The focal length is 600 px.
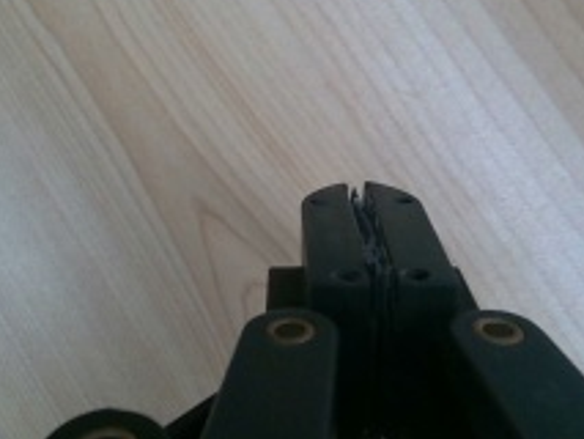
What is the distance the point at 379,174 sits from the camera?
0.188 meters

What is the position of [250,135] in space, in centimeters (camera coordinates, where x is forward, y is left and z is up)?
(19.2, 1.3, 2.7)

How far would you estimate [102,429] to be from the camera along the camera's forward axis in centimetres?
5.9

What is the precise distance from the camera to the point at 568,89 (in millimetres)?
182

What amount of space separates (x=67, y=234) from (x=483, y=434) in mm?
165

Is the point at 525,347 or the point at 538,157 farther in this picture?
the point at 538,157

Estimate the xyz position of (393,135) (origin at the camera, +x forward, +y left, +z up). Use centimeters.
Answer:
(18.7, -3.2, 2.7)

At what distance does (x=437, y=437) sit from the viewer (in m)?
0.081

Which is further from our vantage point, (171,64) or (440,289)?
(171,64)

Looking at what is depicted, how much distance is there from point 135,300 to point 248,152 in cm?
6.0

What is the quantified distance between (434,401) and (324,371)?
2.3 cm

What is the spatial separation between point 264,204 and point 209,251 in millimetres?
23

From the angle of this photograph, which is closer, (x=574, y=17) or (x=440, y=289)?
(x=440, y=289)

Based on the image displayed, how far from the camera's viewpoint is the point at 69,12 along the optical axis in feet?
0.649

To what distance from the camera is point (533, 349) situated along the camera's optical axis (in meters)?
0.069

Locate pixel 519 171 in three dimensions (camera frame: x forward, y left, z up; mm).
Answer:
(183, -71, 15)

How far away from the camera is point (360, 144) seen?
188 millimetres

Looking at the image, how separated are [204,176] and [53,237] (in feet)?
0.177

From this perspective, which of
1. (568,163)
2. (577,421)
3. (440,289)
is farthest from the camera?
(568,163)

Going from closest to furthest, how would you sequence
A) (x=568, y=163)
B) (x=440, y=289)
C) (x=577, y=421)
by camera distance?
(x=577, y=421) → (x=440, y=289) → (x=568, y=163)

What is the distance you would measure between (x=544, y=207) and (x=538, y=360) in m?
0.128

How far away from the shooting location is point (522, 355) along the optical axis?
6.8 centimetres

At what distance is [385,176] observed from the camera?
0.615 ft
